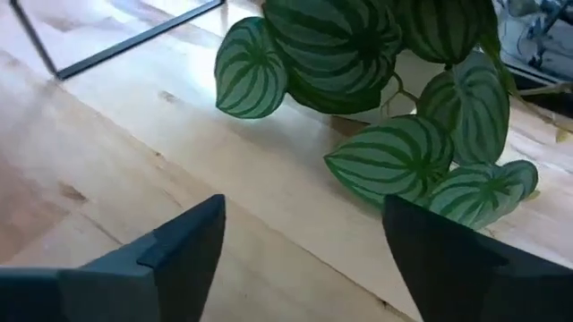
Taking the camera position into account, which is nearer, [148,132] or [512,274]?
[512,274]

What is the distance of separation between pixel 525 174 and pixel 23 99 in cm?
30.3

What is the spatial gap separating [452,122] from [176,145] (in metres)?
0.158

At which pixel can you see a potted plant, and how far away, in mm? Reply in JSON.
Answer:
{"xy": [383, 105], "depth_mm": 151}

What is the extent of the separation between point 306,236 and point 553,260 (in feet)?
0.458

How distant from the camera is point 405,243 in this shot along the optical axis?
0.091 m

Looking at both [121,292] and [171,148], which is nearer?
[121,292]

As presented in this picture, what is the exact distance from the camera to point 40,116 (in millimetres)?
195

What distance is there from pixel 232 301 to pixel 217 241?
5.5cm

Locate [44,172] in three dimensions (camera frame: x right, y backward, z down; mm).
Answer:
(-140, -168, 7)

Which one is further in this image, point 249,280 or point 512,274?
point 249,280

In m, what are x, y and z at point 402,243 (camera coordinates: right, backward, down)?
(0.038, -0.093, 0.027)

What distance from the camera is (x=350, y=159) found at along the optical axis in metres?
0.148

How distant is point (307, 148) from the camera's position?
20.0 centimetres

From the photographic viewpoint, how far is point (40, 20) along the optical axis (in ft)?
0.893

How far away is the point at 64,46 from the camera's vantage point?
249 mm

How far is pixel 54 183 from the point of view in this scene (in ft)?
0.537

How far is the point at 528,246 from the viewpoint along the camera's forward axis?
0.166 meters
